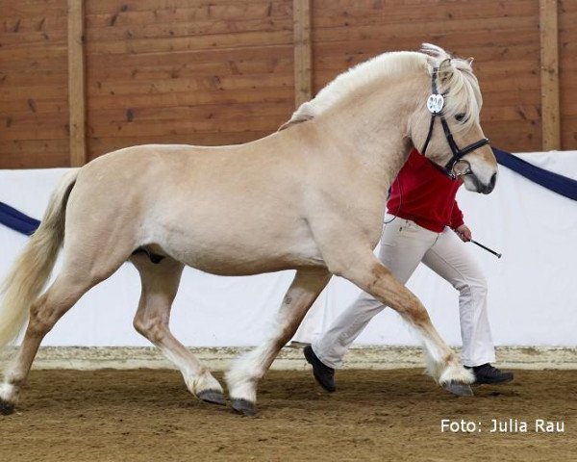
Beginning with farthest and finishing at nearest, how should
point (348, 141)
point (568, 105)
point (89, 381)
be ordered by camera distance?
point (568, 105) > point (89, 381) > point (348, 141)

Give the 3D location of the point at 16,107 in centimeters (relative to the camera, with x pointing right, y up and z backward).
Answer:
(-241, 110, -1559)

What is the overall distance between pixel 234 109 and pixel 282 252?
6937 millimetres

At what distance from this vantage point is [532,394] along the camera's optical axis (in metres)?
9.14

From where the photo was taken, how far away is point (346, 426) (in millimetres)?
7383

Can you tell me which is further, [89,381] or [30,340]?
[89,381]

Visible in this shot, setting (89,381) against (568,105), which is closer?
(89,381)

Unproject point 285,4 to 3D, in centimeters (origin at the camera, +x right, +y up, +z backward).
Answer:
(-3, 188, -1459)

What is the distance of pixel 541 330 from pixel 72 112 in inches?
216

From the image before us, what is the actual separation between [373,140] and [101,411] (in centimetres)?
185

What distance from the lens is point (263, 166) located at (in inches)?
319

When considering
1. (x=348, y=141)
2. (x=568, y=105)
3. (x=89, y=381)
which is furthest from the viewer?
(x=568, y=105)

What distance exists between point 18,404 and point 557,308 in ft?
12.8

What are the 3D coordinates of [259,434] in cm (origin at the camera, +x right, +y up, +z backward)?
(-12, -82, -709)

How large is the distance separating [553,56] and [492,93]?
669 millimetres

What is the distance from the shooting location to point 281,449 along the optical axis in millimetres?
6520

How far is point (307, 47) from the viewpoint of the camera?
47.0 feet

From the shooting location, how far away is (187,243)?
8.14m

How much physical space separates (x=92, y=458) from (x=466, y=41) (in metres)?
8.19

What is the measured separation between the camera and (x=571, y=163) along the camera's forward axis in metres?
11.4

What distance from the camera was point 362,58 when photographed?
14266 millimetres

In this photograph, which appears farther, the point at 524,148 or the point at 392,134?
the point at 524,148

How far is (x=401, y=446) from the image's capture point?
6.54m
